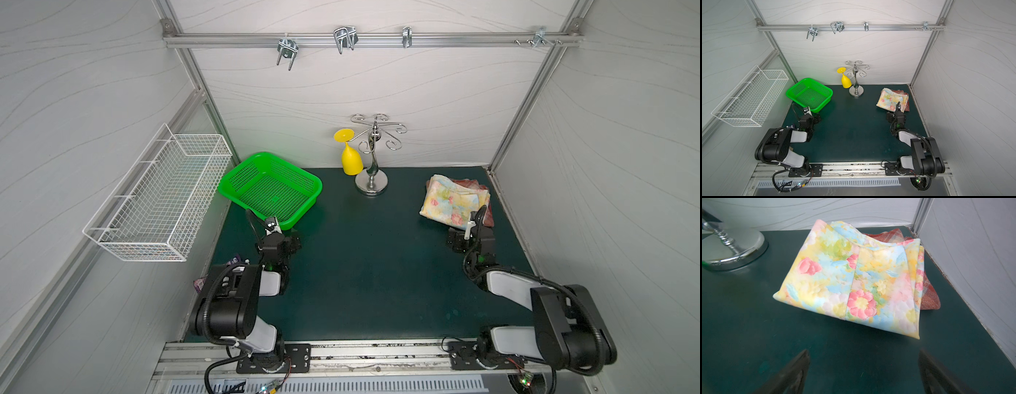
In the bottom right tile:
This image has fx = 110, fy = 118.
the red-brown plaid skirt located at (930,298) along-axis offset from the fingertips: 12.9 cm
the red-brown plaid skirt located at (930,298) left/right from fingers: 13.7 cm to the right
